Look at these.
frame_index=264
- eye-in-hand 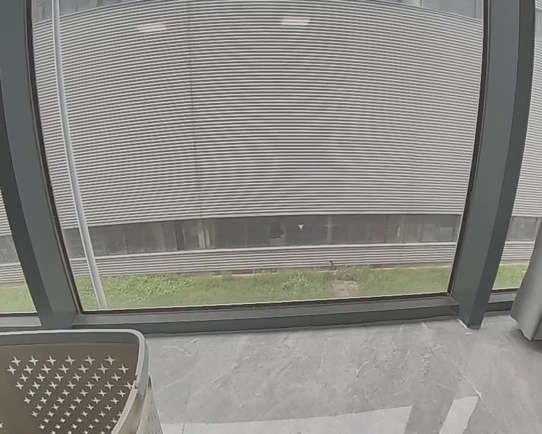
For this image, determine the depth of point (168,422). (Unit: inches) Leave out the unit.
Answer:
27
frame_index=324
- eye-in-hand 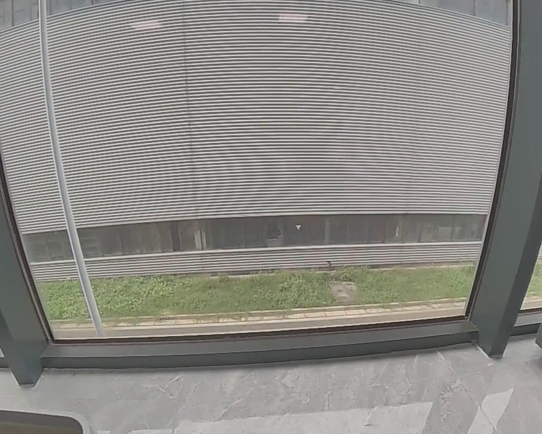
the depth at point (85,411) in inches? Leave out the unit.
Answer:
27
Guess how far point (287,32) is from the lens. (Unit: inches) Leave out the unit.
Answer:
30
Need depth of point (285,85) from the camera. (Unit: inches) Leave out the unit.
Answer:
31
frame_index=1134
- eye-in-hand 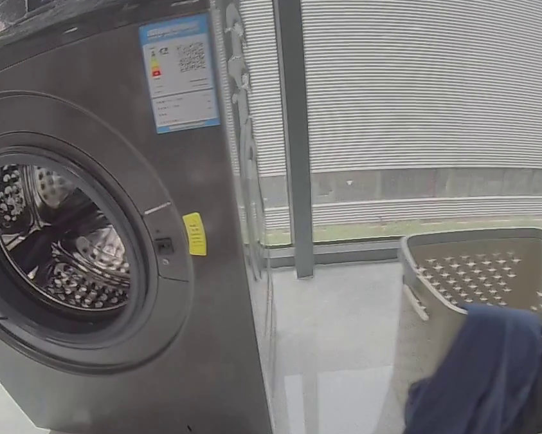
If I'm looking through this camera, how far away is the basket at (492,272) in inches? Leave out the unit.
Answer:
25
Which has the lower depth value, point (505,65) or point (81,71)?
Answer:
point (81,71)
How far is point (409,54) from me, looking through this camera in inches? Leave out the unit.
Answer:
40
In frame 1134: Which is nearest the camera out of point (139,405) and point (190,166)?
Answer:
point (190,166)
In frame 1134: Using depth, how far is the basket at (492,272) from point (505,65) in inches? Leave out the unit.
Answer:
32
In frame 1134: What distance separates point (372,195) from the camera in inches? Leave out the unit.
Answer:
47
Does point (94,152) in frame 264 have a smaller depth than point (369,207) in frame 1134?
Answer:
Yep.
